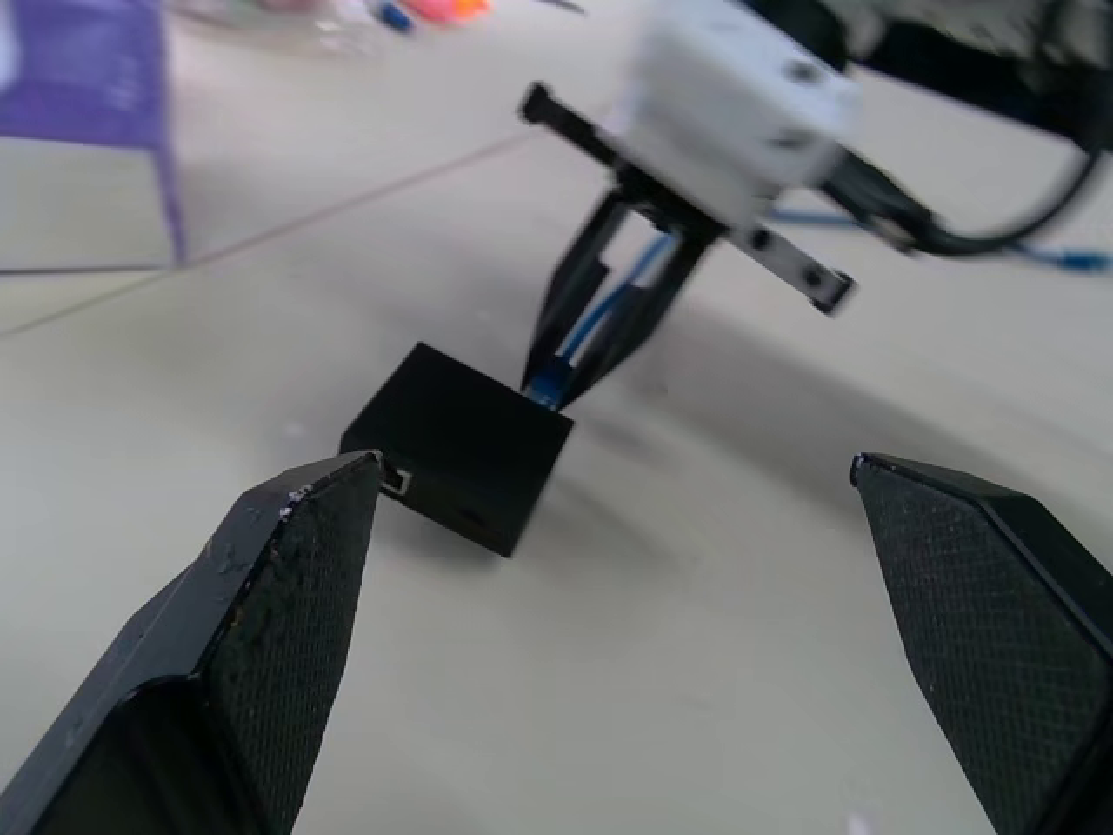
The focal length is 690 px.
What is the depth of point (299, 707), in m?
0.071
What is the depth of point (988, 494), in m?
0.075
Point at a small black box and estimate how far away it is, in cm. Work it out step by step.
Location: (470, 447)
Opposite edges: (370, 402), (541, 490)
Size in pixels = sqrt((541 - 370)^2 + (490 - 402)^2) = 192 px
Actual size: about 5.3 cm
Depth = focal length * actual size / size in pixels = 690 * 5.3 / 192 = 19.0 cm
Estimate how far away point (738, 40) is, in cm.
14.4
